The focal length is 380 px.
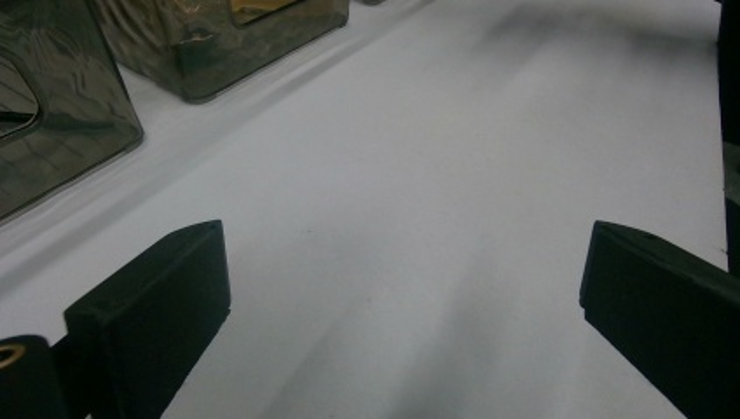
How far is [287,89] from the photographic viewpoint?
8.99 inches

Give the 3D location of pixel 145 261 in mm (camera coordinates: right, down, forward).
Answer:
(-40, 9, 68)

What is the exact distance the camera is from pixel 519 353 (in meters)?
0.139

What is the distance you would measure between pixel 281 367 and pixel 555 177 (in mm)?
167

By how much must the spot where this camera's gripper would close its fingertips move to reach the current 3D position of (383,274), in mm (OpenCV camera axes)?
(-4, 19, 40)

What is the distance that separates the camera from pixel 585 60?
0.297 metres

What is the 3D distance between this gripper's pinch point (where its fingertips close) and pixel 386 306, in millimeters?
44

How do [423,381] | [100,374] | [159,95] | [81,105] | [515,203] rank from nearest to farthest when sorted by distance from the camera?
[100,374]
[423,381]
[81,105]
[515,203]
[159,95]

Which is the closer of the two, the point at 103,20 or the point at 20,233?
the point at 20,233

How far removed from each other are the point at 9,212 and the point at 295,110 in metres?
0.134

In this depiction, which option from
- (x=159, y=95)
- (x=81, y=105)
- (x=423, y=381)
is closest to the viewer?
(x=423, y=381)

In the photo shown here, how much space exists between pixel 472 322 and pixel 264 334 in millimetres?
77

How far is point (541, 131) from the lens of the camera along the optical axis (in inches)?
9.00

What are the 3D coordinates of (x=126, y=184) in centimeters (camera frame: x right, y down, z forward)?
(-11.0, -1.2, 17.0)

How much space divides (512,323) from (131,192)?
170mm

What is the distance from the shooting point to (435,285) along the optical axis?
0.504 feet

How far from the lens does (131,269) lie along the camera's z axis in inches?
2.56

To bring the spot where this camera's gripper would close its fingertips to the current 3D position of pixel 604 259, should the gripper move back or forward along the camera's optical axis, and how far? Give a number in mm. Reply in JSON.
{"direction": "back", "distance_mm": 35}

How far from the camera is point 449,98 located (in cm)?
24.1

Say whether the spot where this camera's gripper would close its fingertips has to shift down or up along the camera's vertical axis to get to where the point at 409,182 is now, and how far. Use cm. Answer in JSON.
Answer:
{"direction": "up", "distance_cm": 2.1}

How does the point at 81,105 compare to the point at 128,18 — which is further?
the point at 128,18

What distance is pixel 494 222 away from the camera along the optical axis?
0.586ft

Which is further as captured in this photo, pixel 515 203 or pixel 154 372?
pixel 515 203

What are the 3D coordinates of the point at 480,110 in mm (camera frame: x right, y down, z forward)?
(69, -62, 236)

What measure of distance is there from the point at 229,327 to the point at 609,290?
0.383ft

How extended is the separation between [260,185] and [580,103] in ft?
0.711

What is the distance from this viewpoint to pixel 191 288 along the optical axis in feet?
0.233
